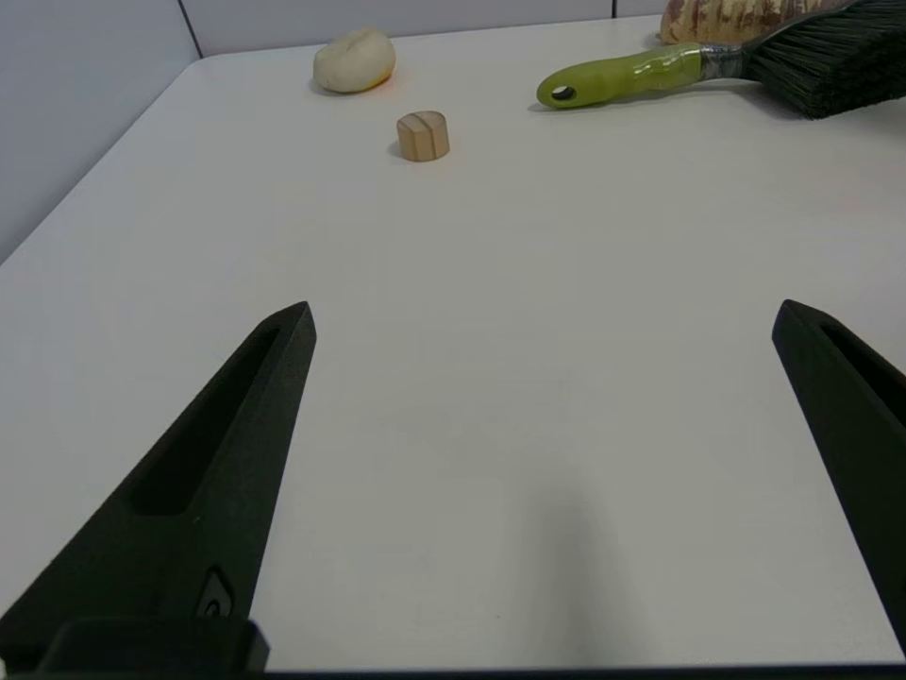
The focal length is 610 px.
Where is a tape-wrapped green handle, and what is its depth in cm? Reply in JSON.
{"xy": [671, 67], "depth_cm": 42.5}
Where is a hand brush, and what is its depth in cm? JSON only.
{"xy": [856, 55], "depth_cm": 37.4}
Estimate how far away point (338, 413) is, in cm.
24.4
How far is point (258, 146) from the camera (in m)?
0.43
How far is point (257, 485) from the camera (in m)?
0.09
